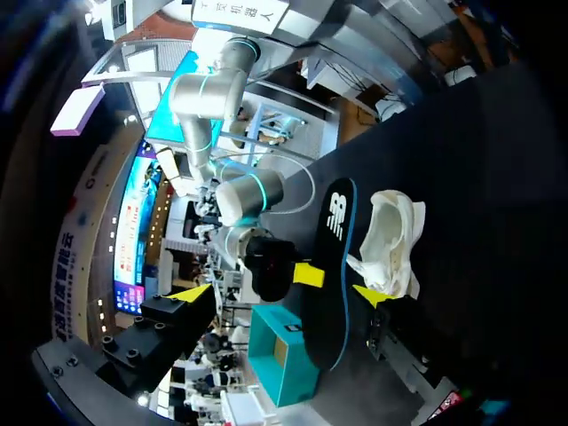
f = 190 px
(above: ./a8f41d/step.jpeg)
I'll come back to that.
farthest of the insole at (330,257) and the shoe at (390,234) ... The shoe
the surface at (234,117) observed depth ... 0.40 meters
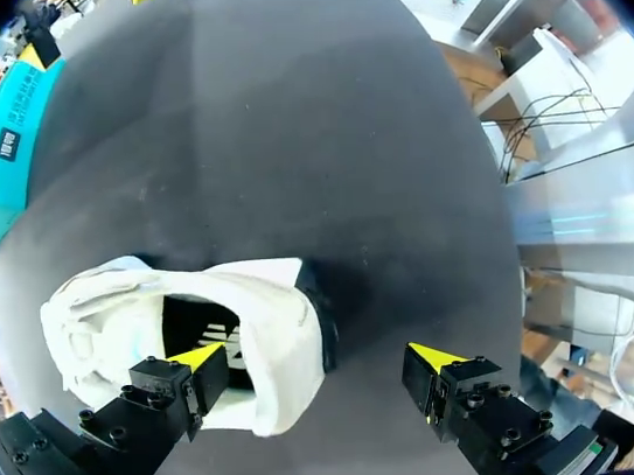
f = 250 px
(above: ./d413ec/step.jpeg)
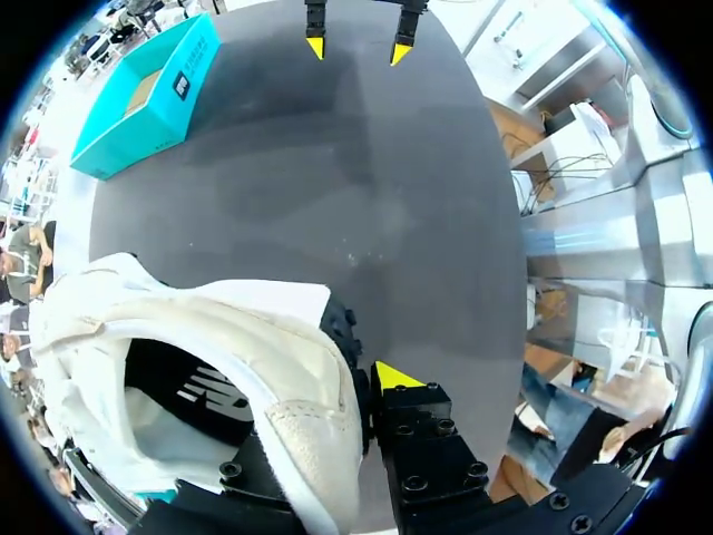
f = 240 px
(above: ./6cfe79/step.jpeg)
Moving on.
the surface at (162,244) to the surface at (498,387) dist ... 0.69 meters
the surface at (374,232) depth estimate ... 0.35 meters
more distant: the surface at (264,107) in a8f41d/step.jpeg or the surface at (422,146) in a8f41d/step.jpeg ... The surface at (264,107) in a8f41d/step.jpeg
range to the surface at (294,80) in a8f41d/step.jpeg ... 1.74 meters
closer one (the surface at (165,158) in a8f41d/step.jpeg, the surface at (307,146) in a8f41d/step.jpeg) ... The surface at (307,146) in a8f41d/step.jpeg
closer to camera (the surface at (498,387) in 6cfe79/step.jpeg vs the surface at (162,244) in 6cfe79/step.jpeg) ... The surface at (162,244) in 6cfe79/step.jpeg
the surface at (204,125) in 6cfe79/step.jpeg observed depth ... 0.32 meters
